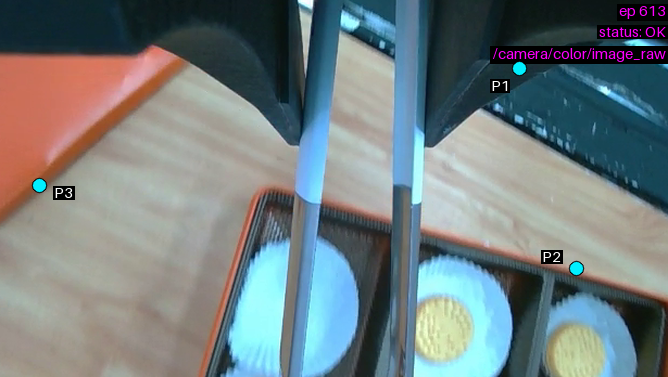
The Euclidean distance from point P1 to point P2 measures thirty-five centimetres.
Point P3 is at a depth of thirty-one centimetres.
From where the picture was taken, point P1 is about eight centimetres away.
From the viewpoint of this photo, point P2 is thirty-eight centimetres away.
